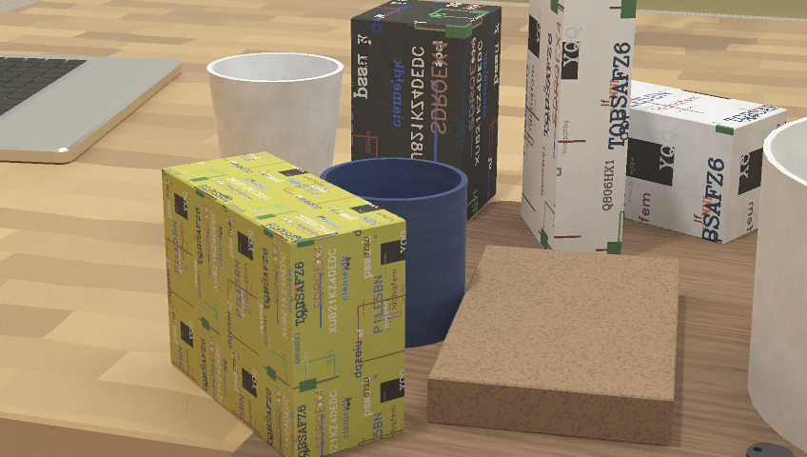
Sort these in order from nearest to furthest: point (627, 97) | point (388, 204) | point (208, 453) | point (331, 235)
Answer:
point (331, 235)
point (208, 453)
point (388, 204)
point (627, 97)

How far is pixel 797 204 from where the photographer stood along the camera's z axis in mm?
580

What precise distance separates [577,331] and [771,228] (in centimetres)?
10.7

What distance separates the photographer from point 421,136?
86.4 cm

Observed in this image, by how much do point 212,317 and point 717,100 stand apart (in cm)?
40.3

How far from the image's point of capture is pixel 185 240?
639mm

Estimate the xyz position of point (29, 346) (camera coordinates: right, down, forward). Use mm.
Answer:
(-185, 58, 698)

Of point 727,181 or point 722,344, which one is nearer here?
point 722,344

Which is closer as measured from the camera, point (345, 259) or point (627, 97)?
point (345, 259)

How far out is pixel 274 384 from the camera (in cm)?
58.7

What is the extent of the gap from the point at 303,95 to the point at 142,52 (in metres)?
0.61

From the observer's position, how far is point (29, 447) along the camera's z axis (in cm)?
62.9

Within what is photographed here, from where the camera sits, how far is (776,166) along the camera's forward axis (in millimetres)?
598

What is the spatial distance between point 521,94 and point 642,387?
2.075 ft

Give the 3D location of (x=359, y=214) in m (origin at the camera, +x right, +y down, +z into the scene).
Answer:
(-0.018, -0.006, 0.586)

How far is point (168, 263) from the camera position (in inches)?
25.99

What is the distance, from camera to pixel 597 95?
30.95 inches
